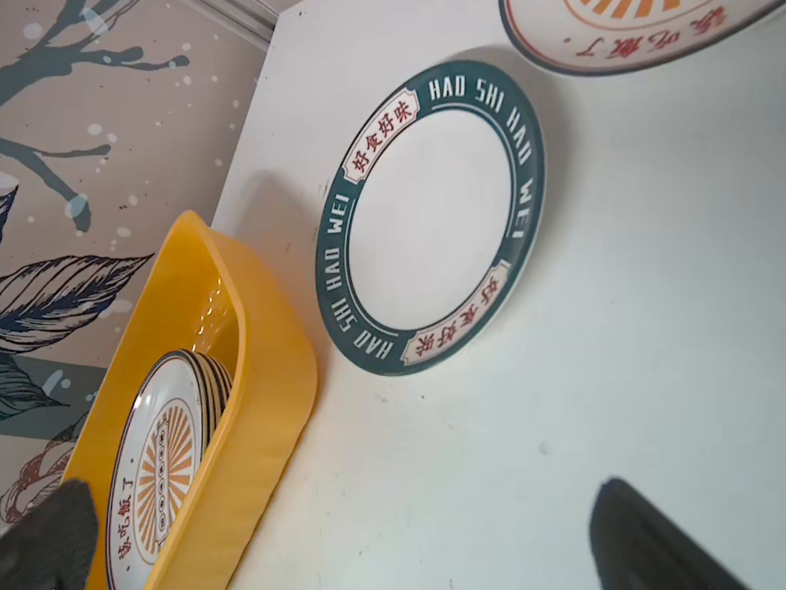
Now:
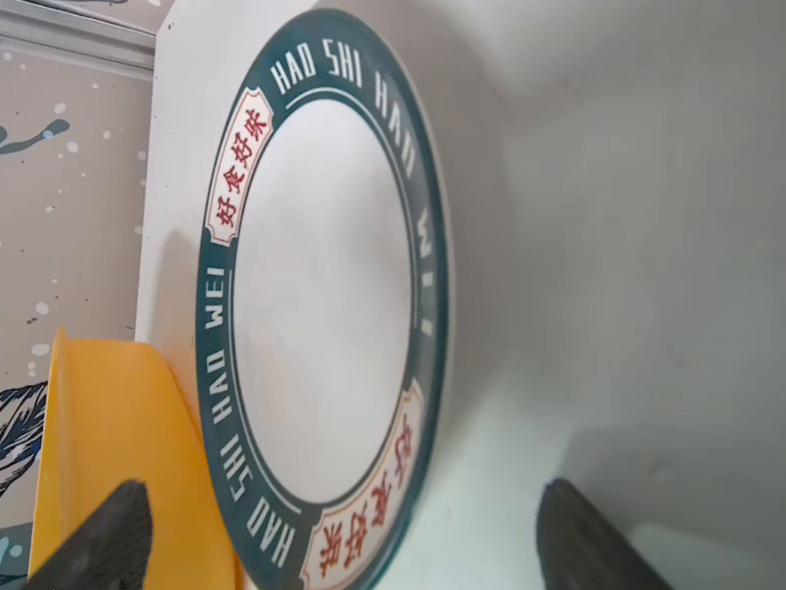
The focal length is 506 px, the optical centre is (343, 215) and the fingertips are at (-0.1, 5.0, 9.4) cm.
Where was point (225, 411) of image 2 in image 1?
[336, 284]
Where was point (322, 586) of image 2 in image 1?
[416, 359]
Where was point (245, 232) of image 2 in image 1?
[372, 177]
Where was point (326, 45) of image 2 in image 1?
[479, 82]
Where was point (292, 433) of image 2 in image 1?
[394, 296]
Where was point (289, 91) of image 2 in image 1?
[438, 99]
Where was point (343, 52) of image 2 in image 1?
[491, 90]
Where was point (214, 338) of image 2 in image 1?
[333, 240]
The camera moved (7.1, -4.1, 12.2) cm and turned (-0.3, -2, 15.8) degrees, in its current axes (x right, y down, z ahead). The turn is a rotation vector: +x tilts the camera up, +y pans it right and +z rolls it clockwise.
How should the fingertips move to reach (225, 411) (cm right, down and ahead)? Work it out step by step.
Same point in image 1: (336, 284)
Lens distortion: small
Corrected for the turn = (336, 284) rotated by (0.3, 2, -15.8) degrees = (372, 278)
Parallax in x = 372 − 225 = 147 px
Pixels from centre = 372 − 343 = 29 px
Depth = (focal length × move right − pixels from centre × move ahead) ÷ parallax = (506 × 7.1 − 29 × 12.2) ÷ 147 = (3592.6 − 353.8) ÷ 147 = 3238.8 ÷ 147 = 22.0 cm
Right of the camera ≈ -5.2 cm
Down from the camera ≈ 8.0 cm
From the fingertips = (right, down, depth) − fingertips = (-5.2, 8.0, 22.0) − (-0.1, 5.0, 9.4) = (-5.1, 3.0, 12.6) cm
Between the fingers? no
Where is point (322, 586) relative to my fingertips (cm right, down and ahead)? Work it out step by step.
Same point in image 1: (416, 359)
Lens distortion: small
Corrected for the turn = (416, 359) rotated by (0.3, 2, -15.8) degrees = (470, 329)
Parallax in y = 329 − 586 = -257 px
Pixels from centre = 329 − 215 = 114 px
Depth = (focal length × move down − pixels from centre × move ahead) ÷ parallax = (506 × (-4.1) − 114 × 12.2) ÷ (-257) = (-2074.6 − 1390.8) ÷ (-257) = -3465.4 ÷ (-257) = 13.5 cm
Right of the camera ≈ -0.6 cm
Down from the camera ≈ 9.3 cm
From the fingertips = (right, down, depth) − fingertips = (-0.6, 9.3, 13.5) − (-0.1, 5.0, 9.4) = (-0.5, 4.3, 4.1) cm
Between the fingers? no
